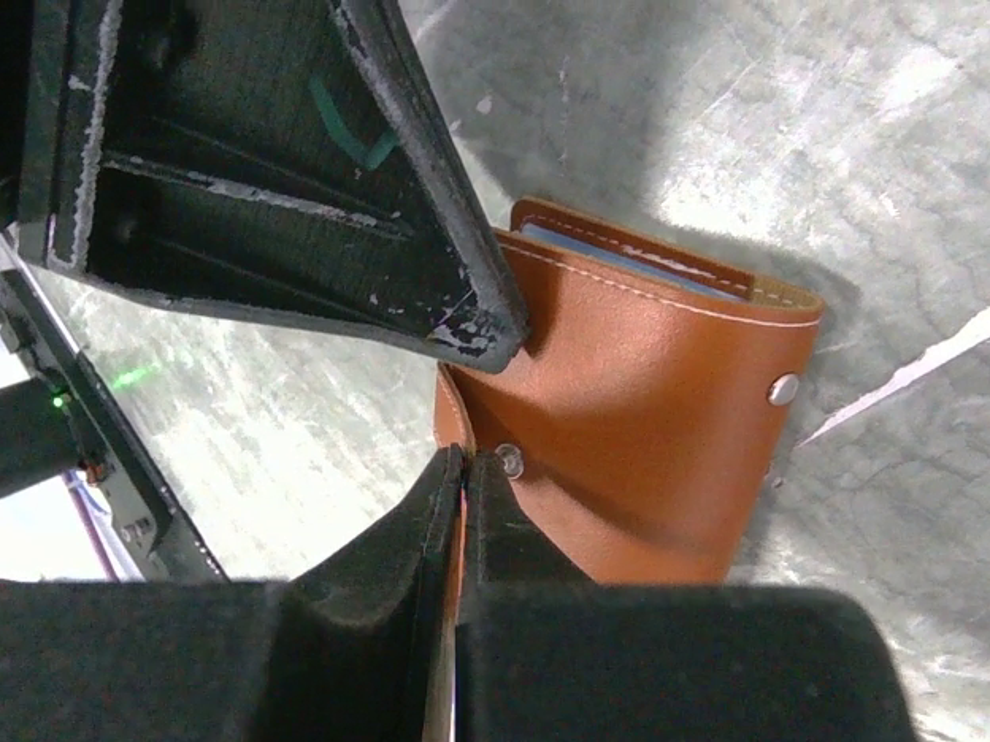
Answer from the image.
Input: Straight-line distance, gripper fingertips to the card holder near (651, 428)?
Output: approx. 0.040 metres
